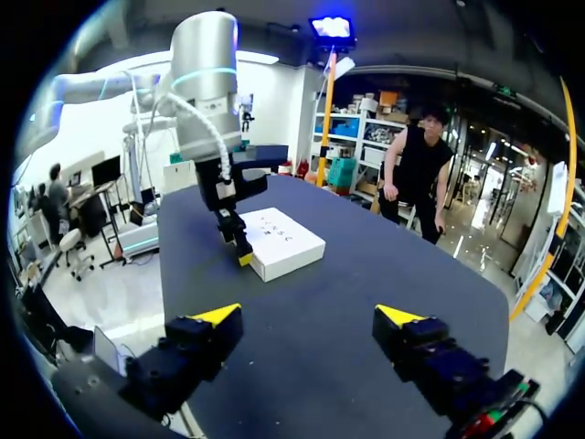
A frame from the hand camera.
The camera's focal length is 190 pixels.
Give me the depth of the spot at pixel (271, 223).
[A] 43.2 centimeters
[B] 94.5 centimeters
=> A
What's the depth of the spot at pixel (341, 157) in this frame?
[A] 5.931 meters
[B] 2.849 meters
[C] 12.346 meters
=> B
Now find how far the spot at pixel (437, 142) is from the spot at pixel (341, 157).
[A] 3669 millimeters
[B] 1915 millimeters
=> B
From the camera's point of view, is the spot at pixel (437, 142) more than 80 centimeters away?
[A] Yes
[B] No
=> A
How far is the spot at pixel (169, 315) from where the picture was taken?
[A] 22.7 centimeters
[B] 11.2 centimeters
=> A
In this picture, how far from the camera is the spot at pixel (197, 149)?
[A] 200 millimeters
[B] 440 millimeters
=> A
